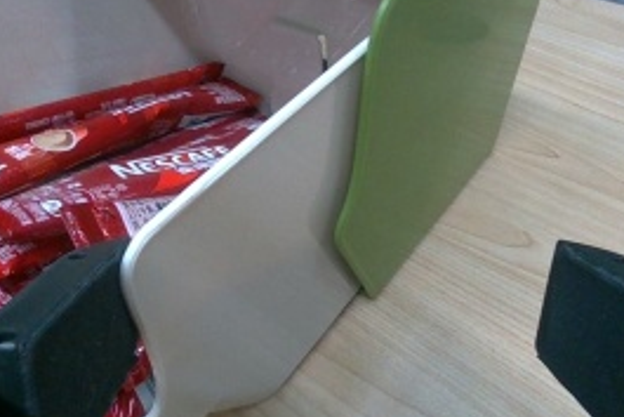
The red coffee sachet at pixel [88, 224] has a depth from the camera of 15.3 centimeters.
